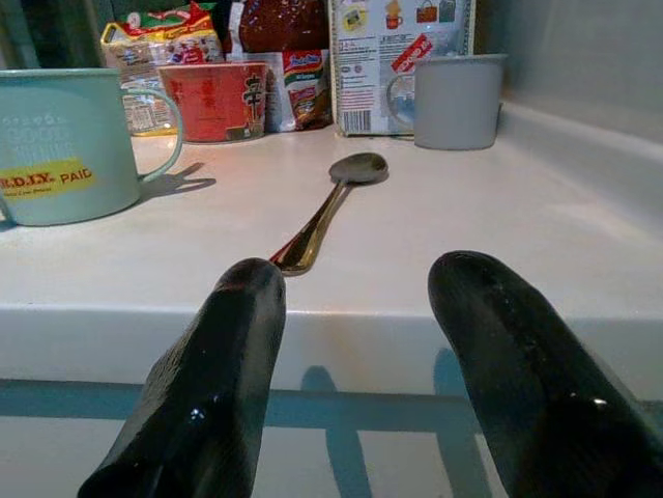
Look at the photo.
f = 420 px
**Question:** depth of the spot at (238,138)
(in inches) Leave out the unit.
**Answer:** 18.4

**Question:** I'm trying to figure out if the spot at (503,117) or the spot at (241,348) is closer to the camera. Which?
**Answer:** spot at (241,348)

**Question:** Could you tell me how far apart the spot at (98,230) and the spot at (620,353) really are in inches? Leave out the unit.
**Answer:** 9.1

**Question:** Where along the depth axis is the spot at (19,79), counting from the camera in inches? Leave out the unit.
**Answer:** 7.9

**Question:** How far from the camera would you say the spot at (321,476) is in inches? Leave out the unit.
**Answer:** 7.4

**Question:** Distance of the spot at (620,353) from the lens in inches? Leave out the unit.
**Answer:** 5.2

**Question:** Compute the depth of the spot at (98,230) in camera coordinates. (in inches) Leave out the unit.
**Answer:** 8.5

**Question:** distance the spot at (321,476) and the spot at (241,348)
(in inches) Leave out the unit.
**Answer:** 5.8

